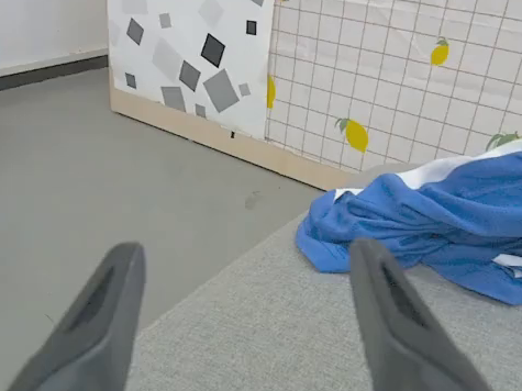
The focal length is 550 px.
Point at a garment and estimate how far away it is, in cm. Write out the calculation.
Pixel: (490, 224)
Edge pixels: (480, 155), (494, 300)
Span in the image = sqrt((494 - 480)^2 + (300 - 155)^2) = 146 px
Physical span: about 9.4 cm
Distance from the camera = focal length * physical span / span in the image = 550 * 9.4 / 146 = 35.4 cm
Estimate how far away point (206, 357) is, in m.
0.315
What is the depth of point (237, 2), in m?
1.224
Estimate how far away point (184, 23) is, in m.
1.346
